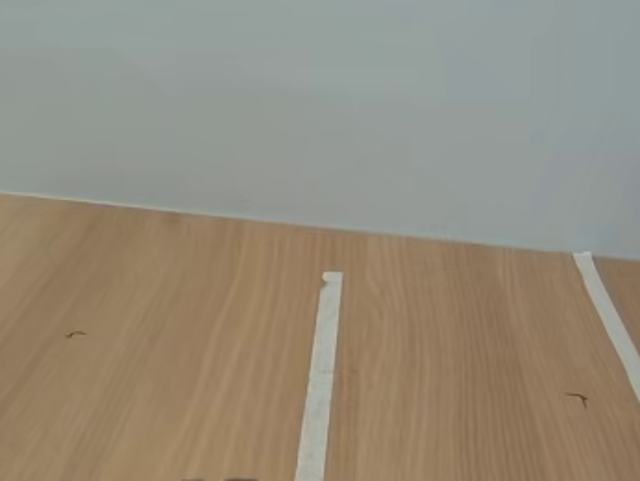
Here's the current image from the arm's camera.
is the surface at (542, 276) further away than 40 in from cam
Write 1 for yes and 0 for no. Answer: 0
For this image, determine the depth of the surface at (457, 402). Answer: 13.4 in
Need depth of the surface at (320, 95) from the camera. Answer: 17.7 in
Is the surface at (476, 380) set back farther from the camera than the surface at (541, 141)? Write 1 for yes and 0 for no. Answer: 0
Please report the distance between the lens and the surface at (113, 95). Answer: 18.0 in
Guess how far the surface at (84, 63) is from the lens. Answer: 17.7 in
